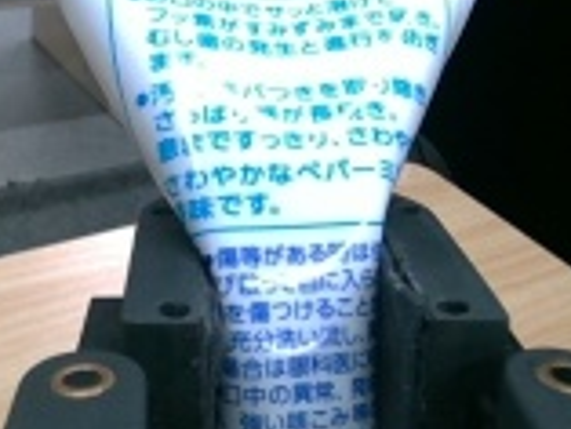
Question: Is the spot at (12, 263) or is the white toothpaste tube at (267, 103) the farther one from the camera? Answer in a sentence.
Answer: Of the spot at (12, 263) and the white toothpaste tube at (267, 103), the more distant from the viewpoint is the spot at (12, 263).

